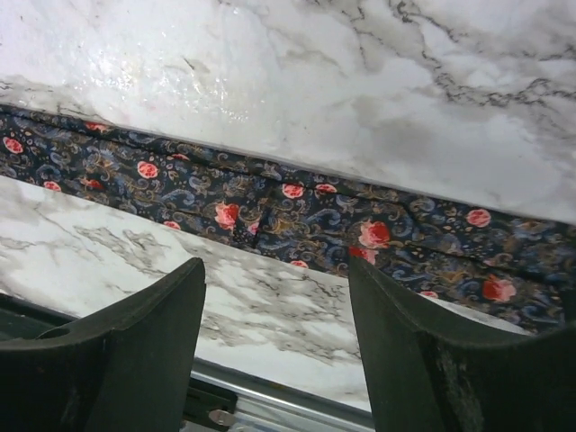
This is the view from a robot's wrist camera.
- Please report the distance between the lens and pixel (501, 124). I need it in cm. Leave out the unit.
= 17.0
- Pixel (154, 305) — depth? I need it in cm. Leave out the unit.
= 9.5
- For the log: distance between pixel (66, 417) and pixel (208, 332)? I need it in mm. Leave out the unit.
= 253
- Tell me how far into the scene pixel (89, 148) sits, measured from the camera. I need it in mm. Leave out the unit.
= 213
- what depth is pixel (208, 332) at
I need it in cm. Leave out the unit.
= 30.4
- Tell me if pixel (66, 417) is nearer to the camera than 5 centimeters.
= no
